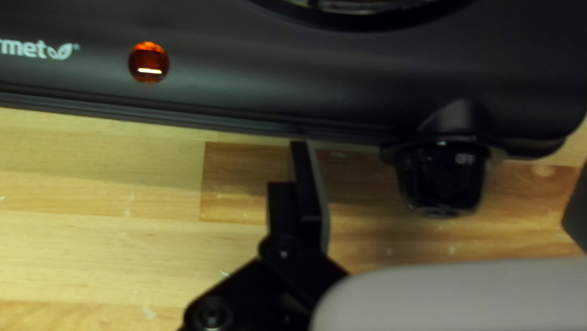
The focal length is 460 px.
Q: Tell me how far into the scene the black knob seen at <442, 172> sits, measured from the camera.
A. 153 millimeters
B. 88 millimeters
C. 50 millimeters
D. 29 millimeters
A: A.
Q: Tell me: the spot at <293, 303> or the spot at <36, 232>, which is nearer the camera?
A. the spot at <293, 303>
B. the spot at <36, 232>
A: A.
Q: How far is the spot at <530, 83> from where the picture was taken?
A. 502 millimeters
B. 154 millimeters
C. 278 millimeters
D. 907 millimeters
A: B.
